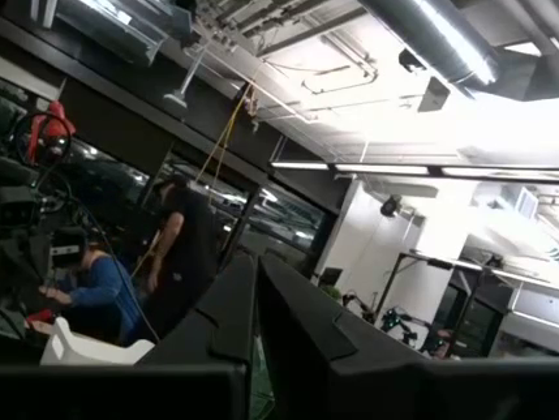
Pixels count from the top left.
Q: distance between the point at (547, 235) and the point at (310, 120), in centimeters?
roughly 240.2 centimeters

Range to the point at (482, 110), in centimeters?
roughly 317.9 centimeters

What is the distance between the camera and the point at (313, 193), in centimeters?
roughly 518.9 centimeters

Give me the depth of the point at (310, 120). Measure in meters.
roughly 4.565 meters

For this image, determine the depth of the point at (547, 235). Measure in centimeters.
roughly 407.2 centimeters

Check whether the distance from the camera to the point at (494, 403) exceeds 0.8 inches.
yes

